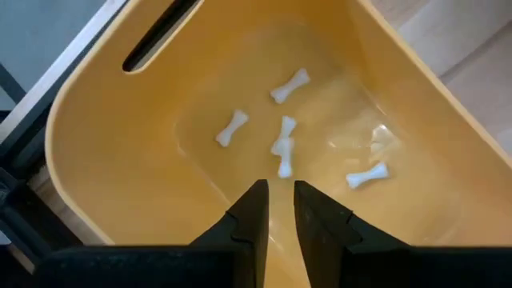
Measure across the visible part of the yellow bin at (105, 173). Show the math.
Physical size ≈ 18.4 cm
Edges: (46, 144), (495, 144)
Size in pixels = 495 - 46 = 449 px
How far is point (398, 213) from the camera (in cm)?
16.3
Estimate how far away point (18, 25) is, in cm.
105.5
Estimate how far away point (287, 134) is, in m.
0.16
